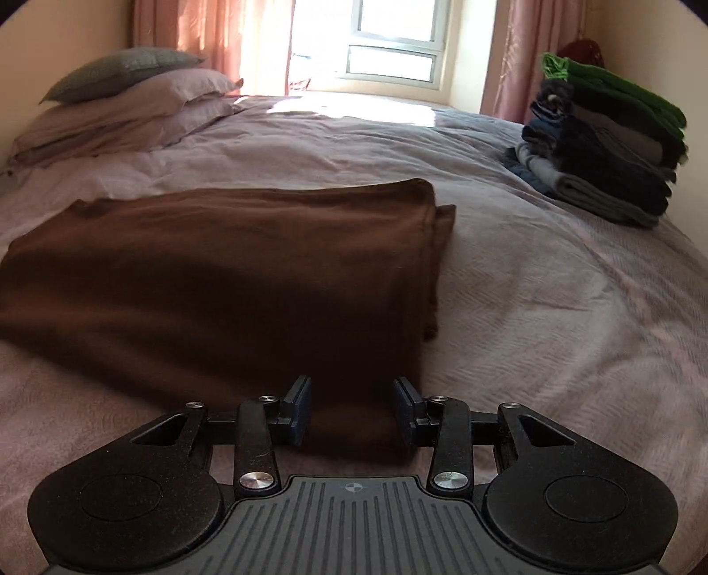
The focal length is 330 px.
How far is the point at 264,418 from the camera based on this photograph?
84mm

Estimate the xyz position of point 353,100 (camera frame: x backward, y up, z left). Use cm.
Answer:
(-111.6, 78.6, -3.5)

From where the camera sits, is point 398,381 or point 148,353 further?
point 148,353

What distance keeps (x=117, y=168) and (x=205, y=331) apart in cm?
60.9

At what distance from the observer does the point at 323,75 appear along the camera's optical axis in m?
2.040

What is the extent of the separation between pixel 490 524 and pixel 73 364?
243mm

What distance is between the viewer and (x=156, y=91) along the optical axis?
0.567 metres

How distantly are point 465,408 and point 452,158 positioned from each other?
605 mm

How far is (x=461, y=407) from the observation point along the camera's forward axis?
0.090 m

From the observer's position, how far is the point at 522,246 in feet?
1.014

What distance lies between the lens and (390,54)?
6.600 ft

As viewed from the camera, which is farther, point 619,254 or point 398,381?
point 619,254

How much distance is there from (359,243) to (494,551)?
7.61 inches

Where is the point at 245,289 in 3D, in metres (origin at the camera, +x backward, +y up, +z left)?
(-0.185, 0.007, 0.057)

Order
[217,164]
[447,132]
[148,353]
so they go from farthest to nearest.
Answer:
[447,132]
[217,164]
[148,353]

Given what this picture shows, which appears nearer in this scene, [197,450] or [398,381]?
[197,450]

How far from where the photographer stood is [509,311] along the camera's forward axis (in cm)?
24.0

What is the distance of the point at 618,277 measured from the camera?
0.307 meters

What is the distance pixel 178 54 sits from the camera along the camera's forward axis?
66.3 centimetres

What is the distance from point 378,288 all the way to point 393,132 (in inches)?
26.56

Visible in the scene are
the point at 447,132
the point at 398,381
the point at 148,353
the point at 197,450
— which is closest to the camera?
the point at 197,450

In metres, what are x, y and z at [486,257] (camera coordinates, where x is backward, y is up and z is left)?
(-0.280, 0.040, -0.130)

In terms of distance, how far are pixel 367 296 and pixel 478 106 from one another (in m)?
2.164
